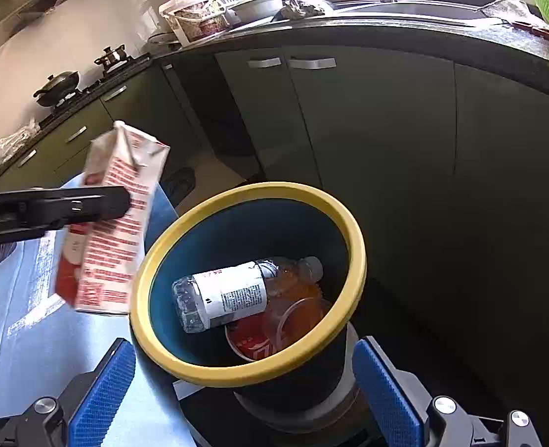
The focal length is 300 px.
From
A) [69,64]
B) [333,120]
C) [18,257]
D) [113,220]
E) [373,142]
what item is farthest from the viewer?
[69,64]

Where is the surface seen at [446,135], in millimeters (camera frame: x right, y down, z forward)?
(252, -134, 379)

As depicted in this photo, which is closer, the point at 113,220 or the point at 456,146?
the point at 113,220

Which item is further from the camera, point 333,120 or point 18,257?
point 333,120

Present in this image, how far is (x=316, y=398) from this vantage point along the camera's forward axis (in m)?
0.369

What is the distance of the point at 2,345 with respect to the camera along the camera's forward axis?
0.217 meters

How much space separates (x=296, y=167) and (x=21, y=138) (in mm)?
1705

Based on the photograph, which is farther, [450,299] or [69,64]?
[69,64]

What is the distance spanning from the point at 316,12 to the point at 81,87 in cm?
185.7

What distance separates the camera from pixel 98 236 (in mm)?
147

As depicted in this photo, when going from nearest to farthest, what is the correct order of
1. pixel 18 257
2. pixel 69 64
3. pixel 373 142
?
pixel 18 257, pixel 373 142, pixel 69 64

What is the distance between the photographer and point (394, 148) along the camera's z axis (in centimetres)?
50.3

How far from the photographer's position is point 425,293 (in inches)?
25.78

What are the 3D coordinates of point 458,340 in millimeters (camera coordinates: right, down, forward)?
(458, 262, 603)

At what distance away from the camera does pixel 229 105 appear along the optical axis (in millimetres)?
1077

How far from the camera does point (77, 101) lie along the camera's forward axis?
1425mm

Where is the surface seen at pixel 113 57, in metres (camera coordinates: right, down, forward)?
(-0.979, -1.113, 1.556)

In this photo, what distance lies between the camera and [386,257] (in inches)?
29.41

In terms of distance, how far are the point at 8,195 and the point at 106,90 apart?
1794mm

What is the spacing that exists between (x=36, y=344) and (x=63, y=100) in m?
1.999

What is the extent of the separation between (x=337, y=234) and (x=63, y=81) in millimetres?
1952

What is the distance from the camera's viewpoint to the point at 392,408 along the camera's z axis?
75 mm

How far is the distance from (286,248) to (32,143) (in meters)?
1.765
